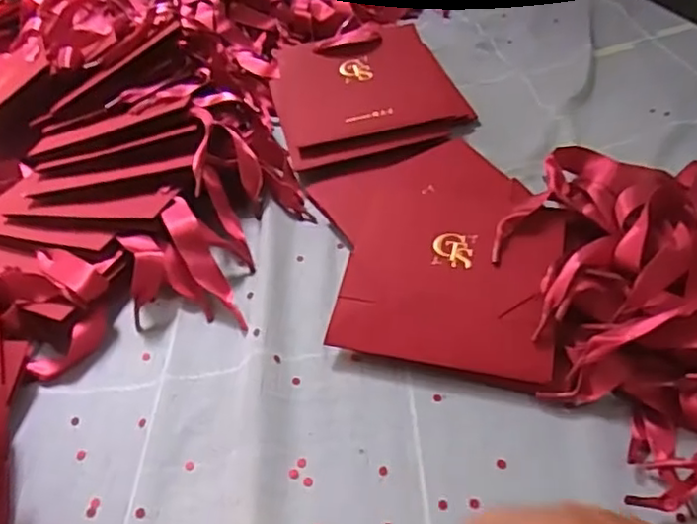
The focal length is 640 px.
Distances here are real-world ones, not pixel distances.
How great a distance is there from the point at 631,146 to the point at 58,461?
0.50m

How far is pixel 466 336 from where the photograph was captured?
399 millimetres

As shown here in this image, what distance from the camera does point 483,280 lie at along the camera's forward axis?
0.42 metres

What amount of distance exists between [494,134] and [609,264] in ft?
0.76

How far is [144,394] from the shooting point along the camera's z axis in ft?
1.34

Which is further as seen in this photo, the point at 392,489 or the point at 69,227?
the point at 69,227

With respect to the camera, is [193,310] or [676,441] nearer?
[676,441]

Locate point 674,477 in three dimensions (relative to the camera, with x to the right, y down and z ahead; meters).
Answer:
(0.170, 0.112, 0.333)

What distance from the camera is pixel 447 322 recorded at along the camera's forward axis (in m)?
0.41

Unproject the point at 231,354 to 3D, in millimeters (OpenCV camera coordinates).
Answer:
(-78, 61, 424)

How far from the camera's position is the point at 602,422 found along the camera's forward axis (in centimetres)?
36.3

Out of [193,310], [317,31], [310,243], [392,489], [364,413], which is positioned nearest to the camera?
[392,489]

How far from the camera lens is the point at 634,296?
37.2 cm

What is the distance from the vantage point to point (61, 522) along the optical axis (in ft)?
1.15

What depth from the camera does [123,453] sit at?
379mm

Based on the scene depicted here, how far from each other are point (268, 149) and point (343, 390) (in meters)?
0.24

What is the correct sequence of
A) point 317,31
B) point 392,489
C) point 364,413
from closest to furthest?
point 392,489 < point 364,413 < point 317,31

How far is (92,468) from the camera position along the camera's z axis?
375 millimetres

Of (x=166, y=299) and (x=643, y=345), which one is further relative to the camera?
(x=166, y=299)

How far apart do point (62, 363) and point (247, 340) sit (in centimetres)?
12.5

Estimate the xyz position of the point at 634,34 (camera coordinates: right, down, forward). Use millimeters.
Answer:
(320, -255, 716)

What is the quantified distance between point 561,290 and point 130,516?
275 mm
